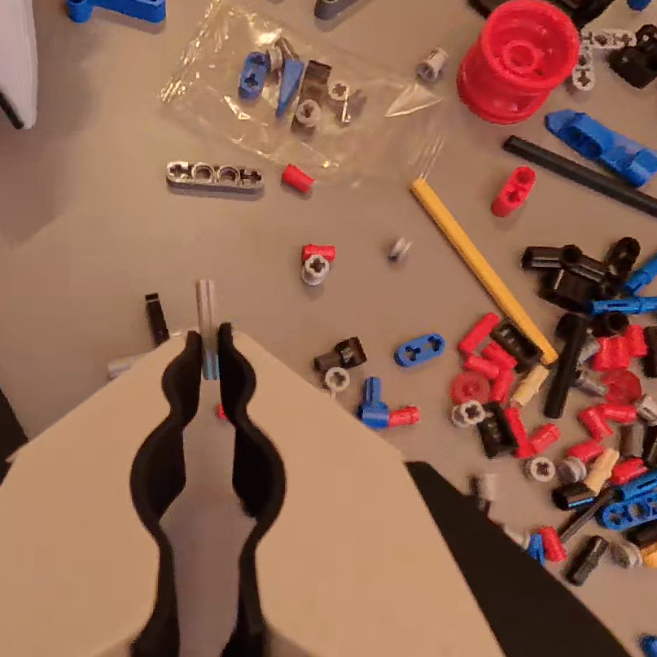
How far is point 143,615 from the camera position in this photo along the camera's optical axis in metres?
0.066

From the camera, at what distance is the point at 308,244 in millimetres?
211

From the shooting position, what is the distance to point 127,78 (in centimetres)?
21.8

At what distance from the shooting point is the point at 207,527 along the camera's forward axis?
183mm

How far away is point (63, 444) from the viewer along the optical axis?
3.56 inches

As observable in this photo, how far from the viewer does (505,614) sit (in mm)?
75

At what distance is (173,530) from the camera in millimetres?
181

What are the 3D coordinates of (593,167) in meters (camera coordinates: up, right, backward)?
(0.051, 0.083, -0.247)

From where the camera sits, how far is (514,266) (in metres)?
0.230

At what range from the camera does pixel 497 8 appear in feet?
0.827
